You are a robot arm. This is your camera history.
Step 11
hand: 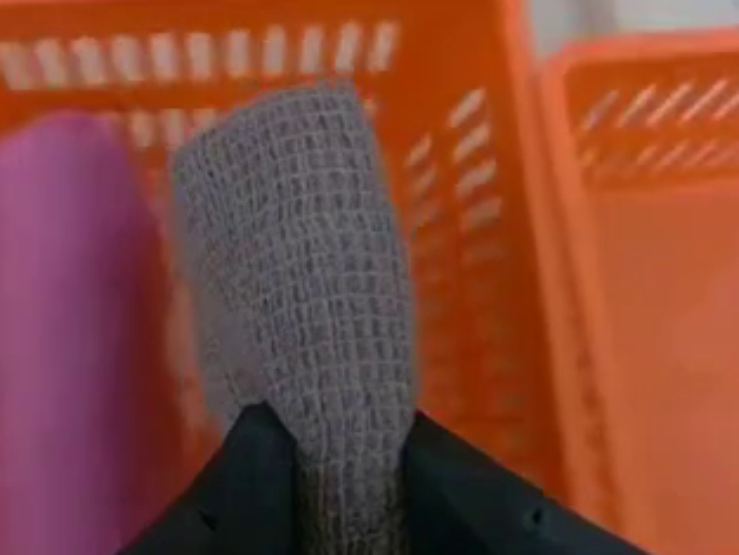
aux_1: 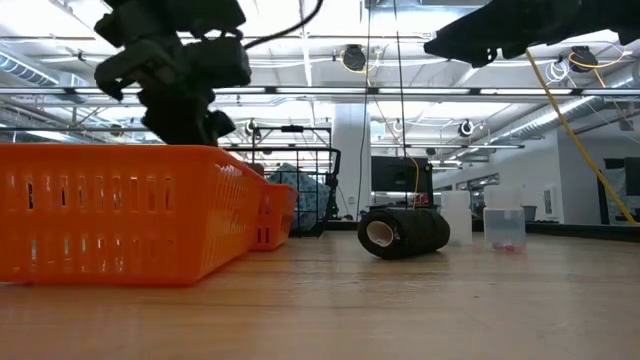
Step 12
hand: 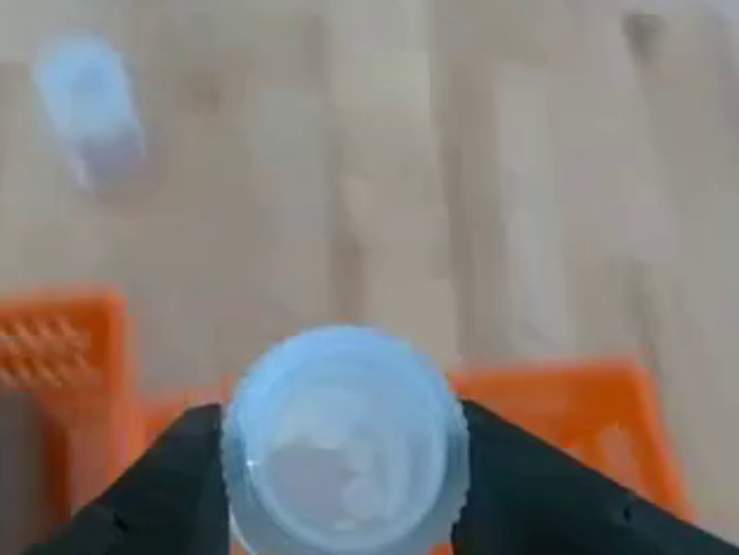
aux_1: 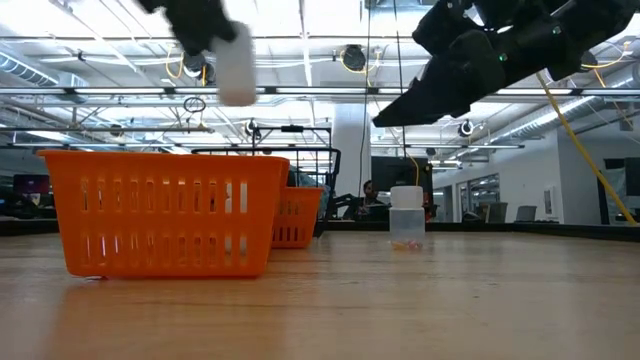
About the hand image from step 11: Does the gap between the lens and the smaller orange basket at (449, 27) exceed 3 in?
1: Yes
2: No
1: Yes
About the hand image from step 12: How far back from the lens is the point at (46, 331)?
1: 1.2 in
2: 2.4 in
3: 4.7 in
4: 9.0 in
4: 9.0 in
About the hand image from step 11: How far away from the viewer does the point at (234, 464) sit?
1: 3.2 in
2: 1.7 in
1: 3.2 in
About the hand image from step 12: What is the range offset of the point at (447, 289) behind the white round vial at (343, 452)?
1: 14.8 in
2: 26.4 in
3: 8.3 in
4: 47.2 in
3: 8.3 in
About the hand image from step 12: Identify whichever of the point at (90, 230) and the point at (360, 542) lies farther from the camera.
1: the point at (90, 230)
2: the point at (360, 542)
1: the point at (90, 230)
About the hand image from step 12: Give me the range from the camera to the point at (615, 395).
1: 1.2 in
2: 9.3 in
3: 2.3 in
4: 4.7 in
2: 9.3 in
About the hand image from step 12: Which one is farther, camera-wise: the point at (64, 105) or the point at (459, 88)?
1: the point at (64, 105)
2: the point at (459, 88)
2: the point at (459, 88)
